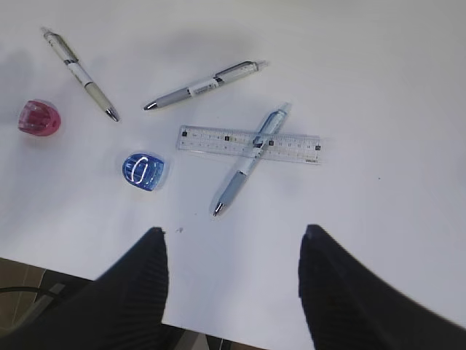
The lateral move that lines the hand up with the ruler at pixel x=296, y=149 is 7.6 centimetres right.
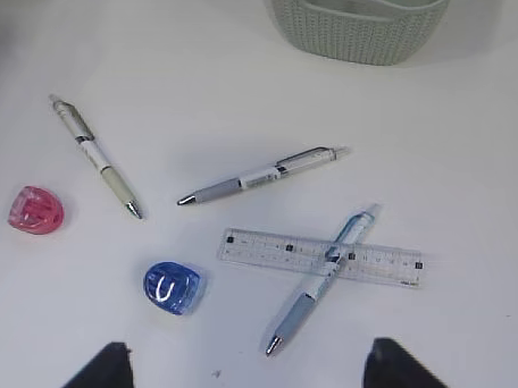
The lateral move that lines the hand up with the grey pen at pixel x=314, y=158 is 6.4 centimetres right.
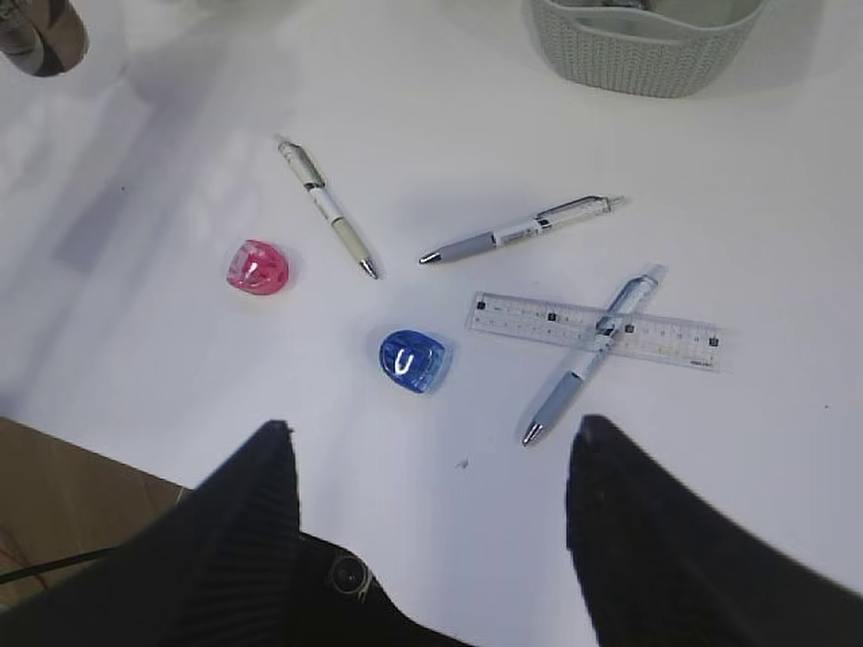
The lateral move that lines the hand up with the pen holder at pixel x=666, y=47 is 15.6 centimetres right.
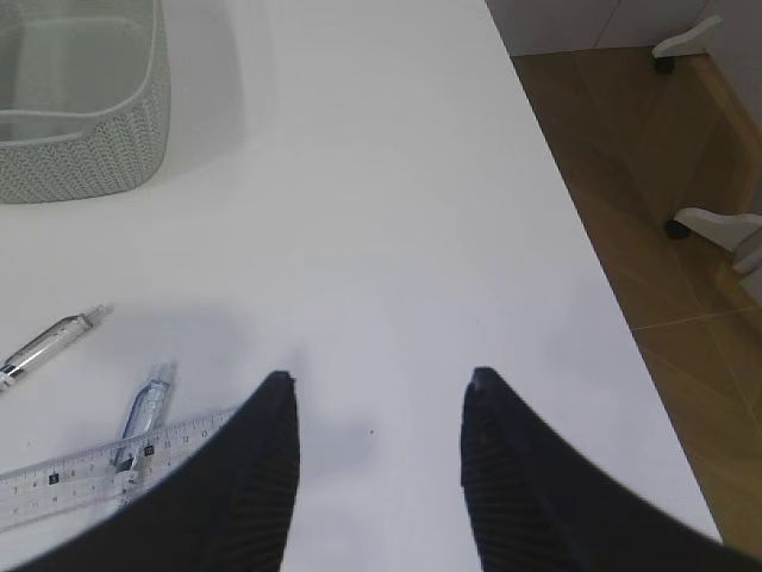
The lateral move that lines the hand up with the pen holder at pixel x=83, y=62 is 22.0 centimetres left.
